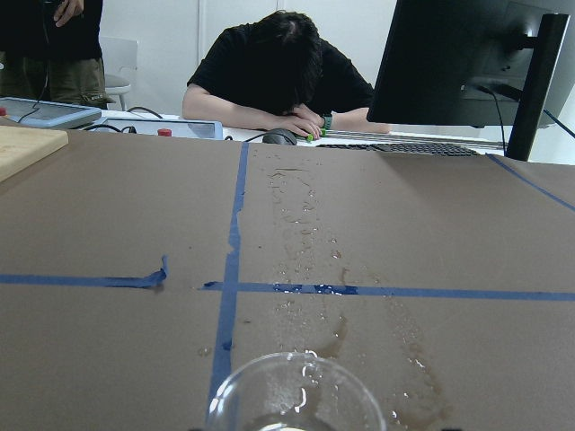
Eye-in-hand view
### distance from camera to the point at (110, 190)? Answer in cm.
41.8 cm

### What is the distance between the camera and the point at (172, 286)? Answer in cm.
27.7 cm

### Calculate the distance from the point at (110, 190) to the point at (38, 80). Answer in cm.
133.0 cm

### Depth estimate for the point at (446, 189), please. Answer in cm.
52.6 cm

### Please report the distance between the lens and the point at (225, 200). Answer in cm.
42.4 cm

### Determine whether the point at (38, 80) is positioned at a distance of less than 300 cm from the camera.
Yes

